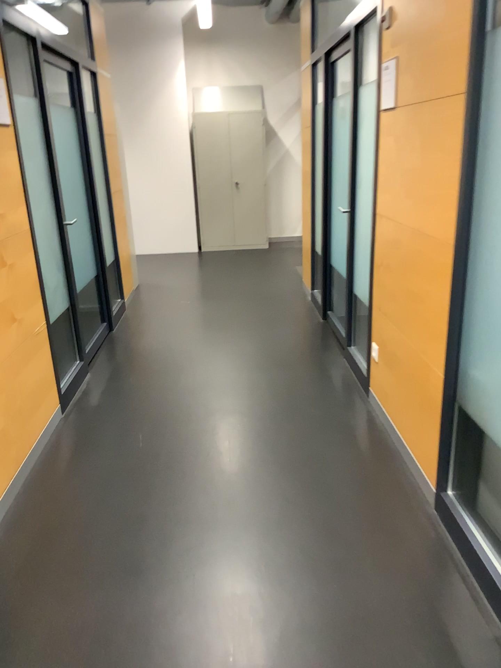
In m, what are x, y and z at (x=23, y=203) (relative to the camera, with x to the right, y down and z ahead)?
(-1.11, -0.61, 2.72)

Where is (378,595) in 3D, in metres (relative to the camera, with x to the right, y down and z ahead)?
(0.43, 0.90, 1.85)

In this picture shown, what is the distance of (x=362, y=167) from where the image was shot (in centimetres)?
331

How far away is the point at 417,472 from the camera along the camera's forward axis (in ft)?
8.00

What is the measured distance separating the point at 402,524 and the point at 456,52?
173cm

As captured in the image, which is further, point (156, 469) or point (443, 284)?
point (156, 469)

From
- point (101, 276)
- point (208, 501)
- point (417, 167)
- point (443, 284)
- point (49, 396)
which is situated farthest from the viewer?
point (101, 276)

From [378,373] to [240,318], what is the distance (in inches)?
78.1

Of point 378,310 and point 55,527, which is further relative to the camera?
point 378,310

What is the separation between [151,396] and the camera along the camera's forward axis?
11.2 feet

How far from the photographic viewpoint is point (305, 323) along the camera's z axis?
4.64m

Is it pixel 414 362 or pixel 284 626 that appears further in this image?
pixel 414 362

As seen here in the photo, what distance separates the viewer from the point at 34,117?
9.61 feet

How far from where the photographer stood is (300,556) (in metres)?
2.05

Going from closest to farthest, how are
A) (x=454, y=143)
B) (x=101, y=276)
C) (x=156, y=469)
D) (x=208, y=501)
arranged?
(x=454, y=143) < (x=208, y=501) < (x=156, y=469) < (x=101, y=276)

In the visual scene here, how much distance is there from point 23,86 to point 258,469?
220cm

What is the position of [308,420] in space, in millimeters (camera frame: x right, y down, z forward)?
(323, 516, 3051)

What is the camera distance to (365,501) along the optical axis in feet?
7.68

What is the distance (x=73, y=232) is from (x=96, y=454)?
1.58 meters

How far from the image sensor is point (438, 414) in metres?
2.17

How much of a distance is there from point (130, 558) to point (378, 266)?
6.05 ft

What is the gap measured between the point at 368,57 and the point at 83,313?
2.47m

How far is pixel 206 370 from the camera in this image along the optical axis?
12.3ft
